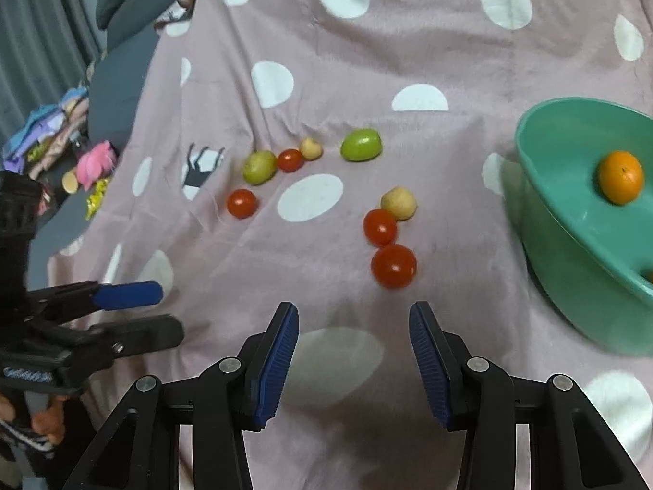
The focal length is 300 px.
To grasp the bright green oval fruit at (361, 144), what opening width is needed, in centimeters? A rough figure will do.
It measures about 4 cm.
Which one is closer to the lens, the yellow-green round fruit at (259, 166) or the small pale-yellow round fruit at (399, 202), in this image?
Closer: the small pale-yellow round fruit
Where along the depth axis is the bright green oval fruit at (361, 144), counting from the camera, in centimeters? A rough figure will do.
Maybe 29 cm.
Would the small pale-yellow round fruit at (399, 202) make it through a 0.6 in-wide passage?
no
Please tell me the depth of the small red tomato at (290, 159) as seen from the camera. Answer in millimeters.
321 mm.
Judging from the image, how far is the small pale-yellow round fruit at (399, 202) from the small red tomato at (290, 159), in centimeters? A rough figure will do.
Looks like 16 cm.
